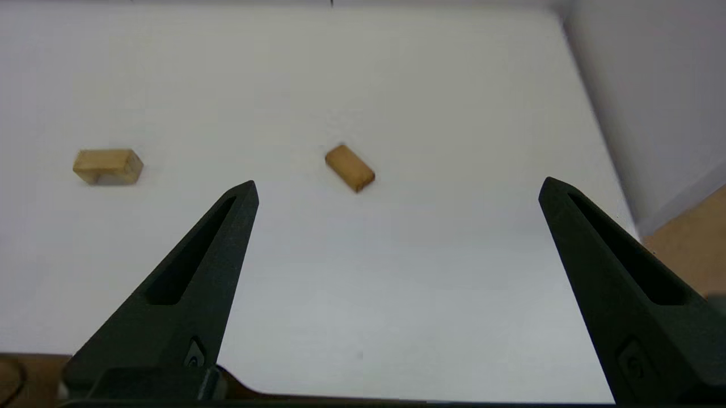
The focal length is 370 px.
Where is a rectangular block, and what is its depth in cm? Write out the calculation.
Location: (343, 162)
Edges: (332, 150), (367, 185)
Apparent size = sqrt((367 - 332)**2 + (185 - 150)**2) = 49 px
Physical size ~ 6.0 cm
Distance from the camera = focal length * physical size / apparent size = 370 * 6.0 / 49 = 45.3 cm
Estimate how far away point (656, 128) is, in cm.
41.4
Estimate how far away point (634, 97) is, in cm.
45.1
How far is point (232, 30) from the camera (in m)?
0.59
